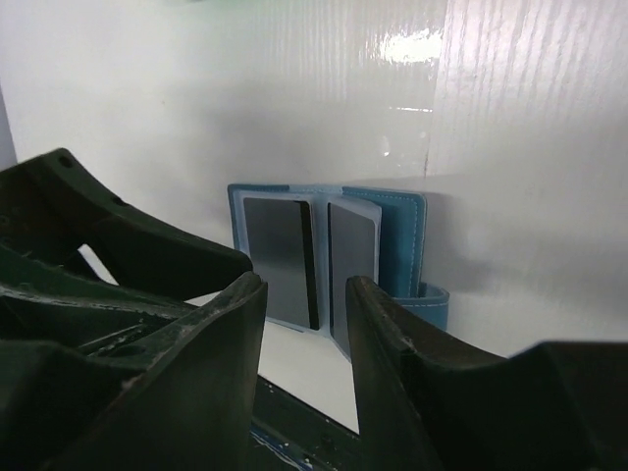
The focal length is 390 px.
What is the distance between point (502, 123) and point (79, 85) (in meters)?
0.375

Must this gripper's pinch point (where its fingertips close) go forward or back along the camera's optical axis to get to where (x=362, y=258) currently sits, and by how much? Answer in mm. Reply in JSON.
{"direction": "forward", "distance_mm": 31}

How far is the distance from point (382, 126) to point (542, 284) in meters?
0.106

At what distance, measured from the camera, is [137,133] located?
32.6cm

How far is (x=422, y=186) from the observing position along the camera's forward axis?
19.4 centimetres

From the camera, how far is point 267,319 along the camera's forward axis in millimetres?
271

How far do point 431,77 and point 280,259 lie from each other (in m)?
0.132

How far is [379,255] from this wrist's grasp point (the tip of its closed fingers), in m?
0.039

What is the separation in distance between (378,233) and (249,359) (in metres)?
0.083

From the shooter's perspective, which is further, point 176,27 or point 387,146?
point 176,27

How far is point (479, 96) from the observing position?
169 mm

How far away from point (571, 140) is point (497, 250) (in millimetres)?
56

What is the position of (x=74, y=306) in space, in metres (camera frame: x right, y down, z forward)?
(-0.090, 0.028, 0.142)

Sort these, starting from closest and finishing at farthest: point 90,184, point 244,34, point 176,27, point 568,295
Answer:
point 568,295 → point 90,184 → point 244,34 → point 176,27

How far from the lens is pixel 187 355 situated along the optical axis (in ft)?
0.222

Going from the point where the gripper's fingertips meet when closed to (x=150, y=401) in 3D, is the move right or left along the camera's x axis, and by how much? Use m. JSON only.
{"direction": "left", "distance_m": 0.019}

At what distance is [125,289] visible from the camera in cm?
15.5

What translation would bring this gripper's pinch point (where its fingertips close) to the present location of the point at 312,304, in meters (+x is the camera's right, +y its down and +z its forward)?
(0.000, 0.025, 0.081)

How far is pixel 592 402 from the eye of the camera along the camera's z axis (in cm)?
3.0

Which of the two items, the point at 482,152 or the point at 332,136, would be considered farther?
the point at 332,136

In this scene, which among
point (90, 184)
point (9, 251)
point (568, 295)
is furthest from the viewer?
point (90, 184)

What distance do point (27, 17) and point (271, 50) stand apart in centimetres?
33.1

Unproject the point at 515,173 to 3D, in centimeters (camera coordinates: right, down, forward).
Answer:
(8.7, -2.5, 16.9)

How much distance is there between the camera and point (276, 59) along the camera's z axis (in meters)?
0.224

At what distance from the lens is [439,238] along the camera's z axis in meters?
0.197

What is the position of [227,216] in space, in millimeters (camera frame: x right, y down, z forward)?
(-65, -11, 284)

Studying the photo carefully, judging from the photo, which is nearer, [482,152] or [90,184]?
[482,152]
